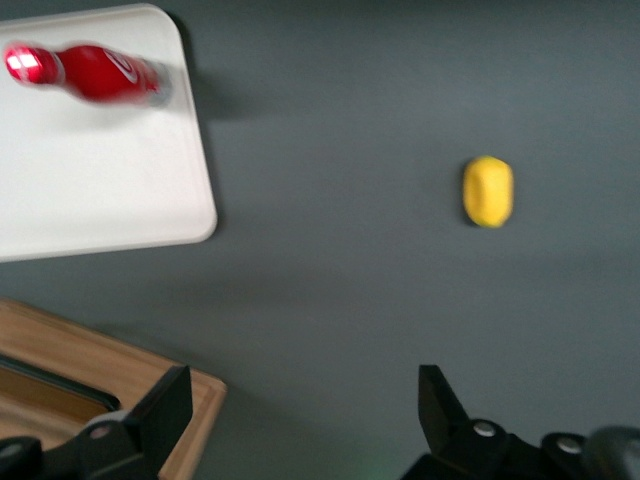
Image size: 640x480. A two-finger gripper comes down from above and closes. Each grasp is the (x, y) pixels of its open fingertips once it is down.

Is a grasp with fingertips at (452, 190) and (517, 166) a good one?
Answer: Yes

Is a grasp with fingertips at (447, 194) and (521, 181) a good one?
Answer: Yes

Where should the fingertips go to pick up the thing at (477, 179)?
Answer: [[453, 183], [514, 198]]

